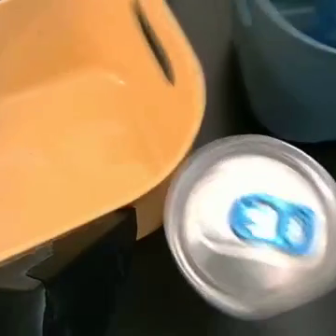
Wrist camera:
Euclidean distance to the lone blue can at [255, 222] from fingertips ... 1.7 centimeters
